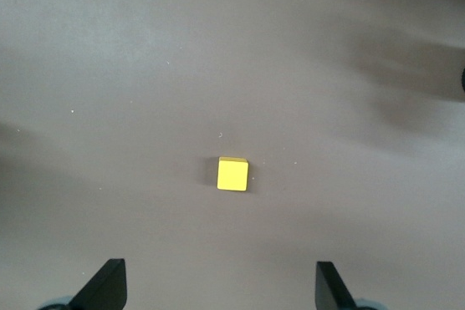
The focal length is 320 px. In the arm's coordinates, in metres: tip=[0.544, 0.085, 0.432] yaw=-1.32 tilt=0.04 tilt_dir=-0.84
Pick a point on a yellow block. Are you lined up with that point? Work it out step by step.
Yellow block: at (232, 170)
Going straight down, the gripper lands at: (229, 164)
Gap right in the image ≈ 0.007 m
Gap up in the image ≈ -0.010 m
Image right, in the arm's axes = (cos(yaw), sin(yaw)) = (cos(-1.32), sin(-1.32)) = (0.248, -0.969)
Image up, in the arm's axes = (-sin(yaw), cos(yaw)) = (0.969, 0.248)
Move = gap right × image right + gap up × image up = 0.007 × (0.248, -0.969) + (-0.010) × (0.969, 0.248) = (-0.008, -0.009) m
New position = tip + move = (0.544, 0.085) + (-0.008, -0.009) = (0.536, 0.076) m
Distance to move = √((-0.008)² + (-0.009)²) = 0.012 m
Lined up (within 0.02 m)? 0.012 < 0.02, so yes
